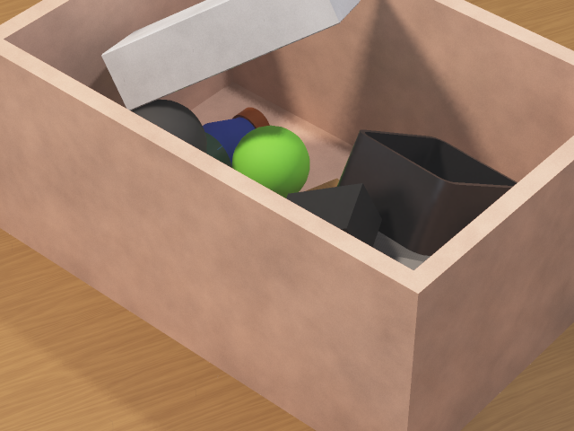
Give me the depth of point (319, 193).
114.4cm.
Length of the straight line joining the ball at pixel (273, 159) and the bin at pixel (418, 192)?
15.1cm.
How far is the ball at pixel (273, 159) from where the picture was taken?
124.9cm.
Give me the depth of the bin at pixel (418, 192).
113.4cm.
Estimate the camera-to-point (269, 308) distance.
112.4cm.
